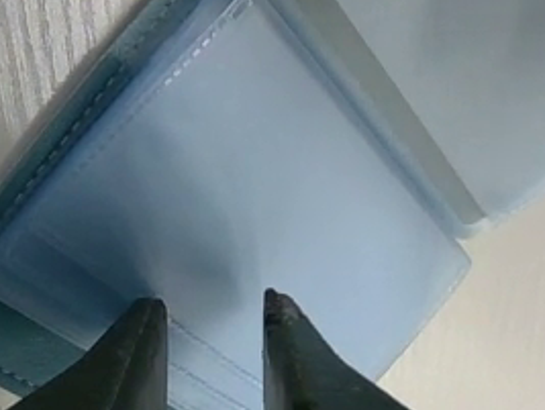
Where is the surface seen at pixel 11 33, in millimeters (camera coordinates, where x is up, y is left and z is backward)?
(26, 40, -120)

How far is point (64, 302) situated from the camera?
5.33 inches

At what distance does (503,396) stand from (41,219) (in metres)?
0.176

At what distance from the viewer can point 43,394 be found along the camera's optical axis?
0.094 metres

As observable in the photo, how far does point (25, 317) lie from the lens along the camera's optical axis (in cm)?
13.6

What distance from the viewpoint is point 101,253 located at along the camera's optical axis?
0.135m

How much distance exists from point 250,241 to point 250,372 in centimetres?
3.1

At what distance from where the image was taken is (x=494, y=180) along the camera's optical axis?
0.180m

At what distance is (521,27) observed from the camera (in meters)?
0.157

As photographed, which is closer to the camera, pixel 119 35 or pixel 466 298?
pixel 119 35

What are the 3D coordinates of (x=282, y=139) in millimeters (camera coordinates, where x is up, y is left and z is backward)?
(12, -2, -147)

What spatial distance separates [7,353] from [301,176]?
0.063 metres

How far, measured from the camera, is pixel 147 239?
139mm

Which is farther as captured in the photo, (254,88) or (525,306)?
(525,306)

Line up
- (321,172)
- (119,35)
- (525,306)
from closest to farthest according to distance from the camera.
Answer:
(119,35) < (321,172) < (525,306)

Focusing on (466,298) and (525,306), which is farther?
(525,306)

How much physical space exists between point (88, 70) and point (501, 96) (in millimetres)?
84

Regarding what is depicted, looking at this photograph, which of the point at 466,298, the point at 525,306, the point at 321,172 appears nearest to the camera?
the point at 321,172

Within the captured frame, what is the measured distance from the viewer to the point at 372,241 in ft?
0.560

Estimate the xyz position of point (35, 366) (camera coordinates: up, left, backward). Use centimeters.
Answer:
(-2.9, 4.3, -14.1)

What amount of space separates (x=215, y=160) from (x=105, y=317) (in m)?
0.034

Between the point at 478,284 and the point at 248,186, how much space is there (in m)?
0.100

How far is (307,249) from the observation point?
16.1cm
